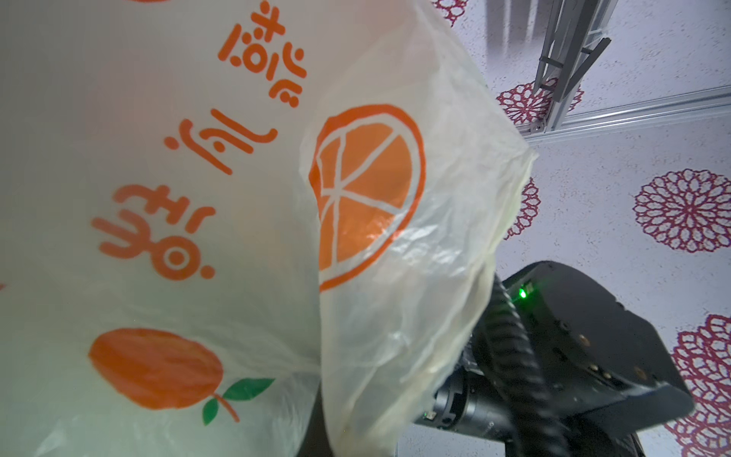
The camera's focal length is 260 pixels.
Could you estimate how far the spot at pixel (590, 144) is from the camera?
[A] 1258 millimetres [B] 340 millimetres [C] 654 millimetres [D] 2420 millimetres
C
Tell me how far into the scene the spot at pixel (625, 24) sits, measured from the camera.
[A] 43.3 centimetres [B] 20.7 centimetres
A
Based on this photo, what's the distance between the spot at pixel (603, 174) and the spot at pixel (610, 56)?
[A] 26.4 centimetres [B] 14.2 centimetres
A
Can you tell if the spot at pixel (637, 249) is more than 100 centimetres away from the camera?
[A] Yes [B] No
B
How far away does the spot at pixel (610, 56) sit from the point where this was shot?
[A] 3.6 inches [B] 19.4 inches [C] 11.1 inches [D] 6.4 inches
B
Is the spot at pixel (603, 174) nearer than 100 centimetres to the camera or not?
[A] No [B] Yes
B
